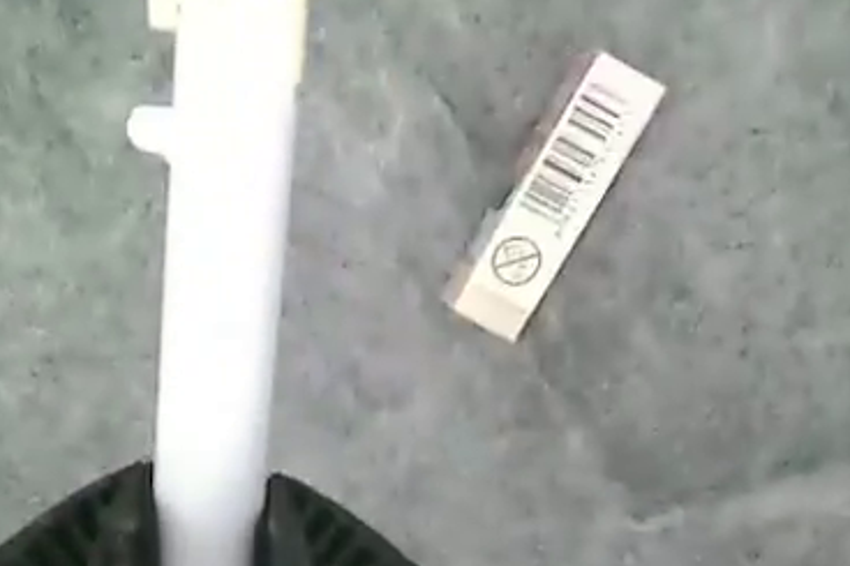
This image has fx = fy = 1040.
How long does the small white eraser-like block at (573, 155) measure from end to end?
A) 6 cm
B) 3 cm
A
Confirm or deny: the small white eraser-like block at (573, 155) is wider than 4 cm.
A) No
B) Yes
A
Tell me the distance from the viewpoint to the small white eraser-like block at (573, 155).
A) 40 cm
B) 21 cm
B
